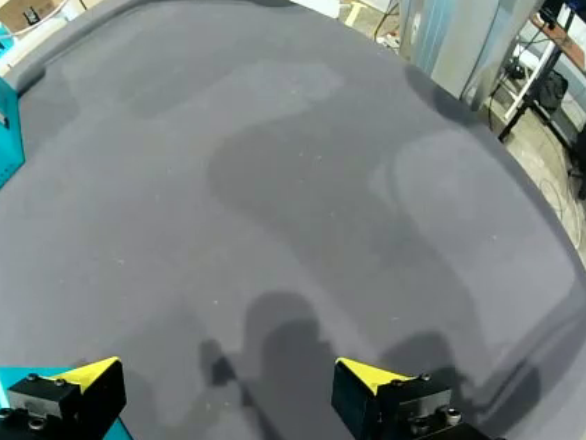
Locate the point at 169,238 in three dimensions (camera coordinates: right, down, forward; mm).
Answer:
(-137, 20, 308)

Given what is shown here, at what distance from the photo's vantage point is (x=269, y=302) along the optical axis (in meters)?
0.282

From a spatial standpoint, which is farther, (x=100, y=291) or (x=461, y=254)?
(x=461, y=254)

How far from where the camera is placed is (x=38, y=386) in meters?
0.051

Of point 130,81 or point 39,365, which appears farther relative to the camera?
point 130,81

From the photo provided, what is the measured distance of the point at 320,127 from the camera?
1.211 feet

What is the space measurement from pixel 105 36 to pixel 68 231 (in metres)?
0.554

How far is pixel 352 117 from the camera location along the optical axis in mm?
377

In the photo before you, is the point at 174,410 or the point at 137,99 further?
the point at 137,99

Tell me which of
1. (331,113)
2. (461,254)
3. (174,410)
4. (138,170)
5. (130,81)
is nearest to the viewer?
(174,410)

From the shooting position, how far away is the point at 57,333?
25.6 cm

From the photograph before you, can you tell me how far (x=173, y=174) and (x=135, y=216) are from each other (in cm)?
7.0

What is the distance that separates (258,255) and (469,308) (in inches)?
9.77

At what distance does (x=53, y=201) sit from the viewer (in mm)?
331

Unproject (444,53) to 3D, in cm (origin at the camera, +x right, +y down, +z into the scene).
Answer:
(41.9, -43.5, 60.8)

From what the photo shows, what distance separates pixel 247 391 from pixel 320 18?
62.6 centimetres

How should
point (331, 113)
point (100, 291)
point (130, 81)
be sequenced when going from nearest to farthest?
point (100, 291) < point (331, 113) < point (130, 81)

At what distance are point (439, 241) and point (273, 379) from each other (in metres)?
0.233

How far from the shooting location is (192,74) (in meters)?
0.421

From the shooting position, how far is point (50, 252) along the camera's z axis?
29.8cm

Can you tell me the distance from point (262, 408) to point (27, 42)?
2.570 metres

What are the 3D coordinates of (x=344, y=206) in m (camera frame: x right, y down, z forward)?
(0.057, -0.015, 0.324)

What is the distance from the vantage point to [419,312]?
0.279 metres
